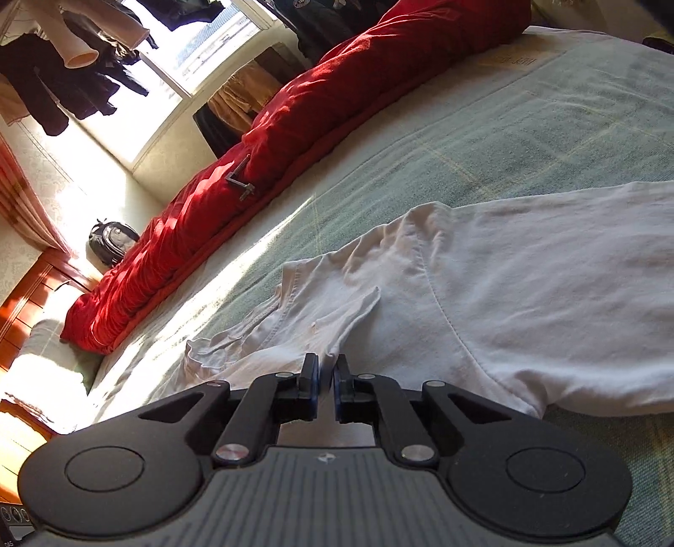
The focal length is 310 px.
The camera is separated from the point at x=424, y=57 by 43.8 centimetres.
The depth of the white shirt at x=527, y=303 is 13.2 centimetres.
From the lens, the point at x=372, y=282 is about 22.6 centimetres away.
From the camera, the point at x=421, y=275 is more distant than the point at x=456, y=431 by 13.0 centimetres.
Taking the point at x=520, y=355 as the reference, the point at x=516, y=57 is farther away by 20.7 centimetres.
